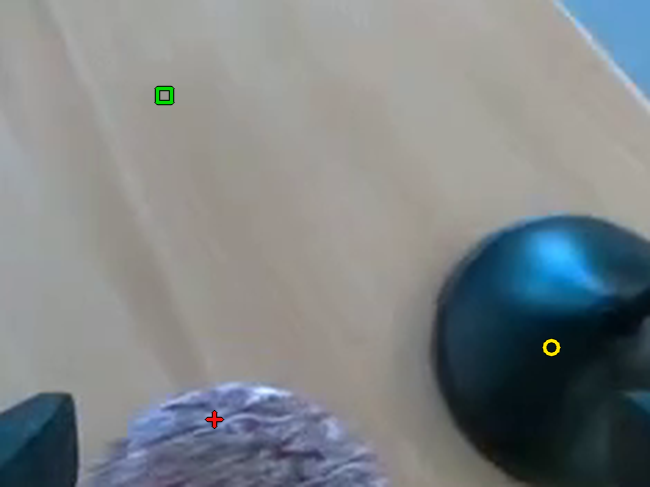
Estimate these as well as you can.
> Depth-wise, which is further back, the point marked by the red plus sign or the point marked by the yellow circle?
point marked by the yellow circle
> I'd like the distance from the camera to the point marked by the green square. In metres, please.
0.235
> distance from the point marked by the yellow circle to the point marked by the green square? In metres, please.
0.116
